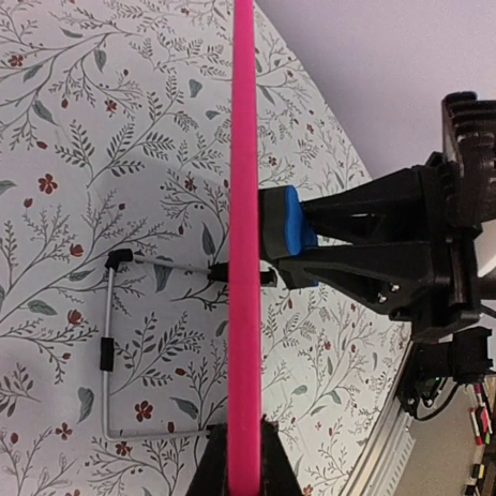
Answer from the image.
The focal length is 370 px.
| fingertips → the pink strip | 5.5 cm. |
